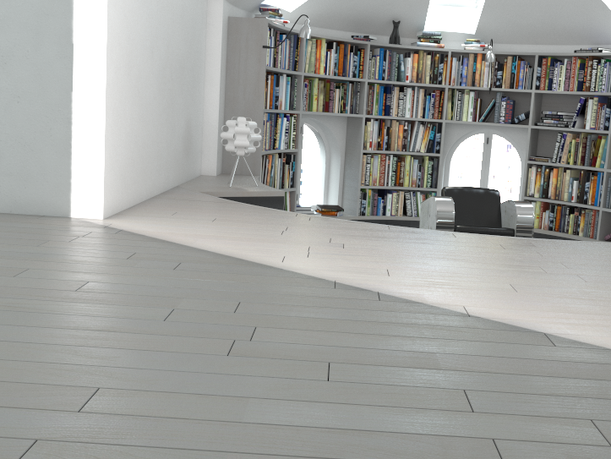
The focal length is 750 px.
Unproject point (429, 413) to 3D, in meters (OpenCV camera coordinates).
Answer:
(0.27, 0.39, 1.60)

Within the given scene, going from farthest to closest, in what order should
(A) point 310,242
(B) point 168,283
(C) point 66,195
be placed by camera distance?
(C) point 66,195
(A) point 310,242
(B) point 168,283

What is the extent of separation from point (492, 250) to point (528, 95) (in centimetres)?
516

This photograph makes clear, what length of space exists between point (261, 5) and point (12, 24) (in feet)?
11.9

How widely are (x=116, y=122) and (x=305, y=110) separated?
12.5 feet

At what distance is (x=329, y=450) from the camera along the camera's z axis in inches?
55.3

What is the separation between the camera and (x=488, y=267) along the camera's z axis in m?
3.19

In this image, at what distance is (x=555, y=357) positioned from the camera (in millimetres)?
2018

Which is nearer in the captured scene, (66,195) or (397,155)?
(66,195)

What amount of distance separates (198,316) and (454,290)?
3.29 feet

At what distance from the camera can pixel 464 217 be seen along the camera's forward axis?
21.3 feet

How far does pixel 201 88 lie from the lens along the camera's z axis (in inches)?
244

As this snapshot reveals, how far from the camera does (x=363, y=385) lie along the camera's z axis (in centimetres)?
175

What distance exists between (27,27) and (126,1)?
0.54 meters

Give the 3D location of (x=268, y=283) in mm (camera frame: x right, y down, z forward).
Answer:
(-132, 193, 2685)

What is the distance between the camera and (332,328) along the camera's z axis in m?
2.18

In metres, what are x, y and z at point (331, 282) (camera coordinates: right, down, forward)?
(0.10, 0.20, 2.75)

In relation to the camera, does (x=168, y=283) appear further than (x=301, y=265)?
No

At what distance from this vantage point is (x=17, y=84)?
3773mm

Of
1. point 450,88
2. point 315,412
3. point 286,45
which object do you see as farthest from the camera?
point 450,88

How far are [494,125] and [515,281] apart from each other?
550cm

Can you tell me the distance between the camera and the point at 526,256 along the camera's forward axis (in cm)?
350

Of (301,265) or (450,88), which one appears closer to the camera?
(301,265)
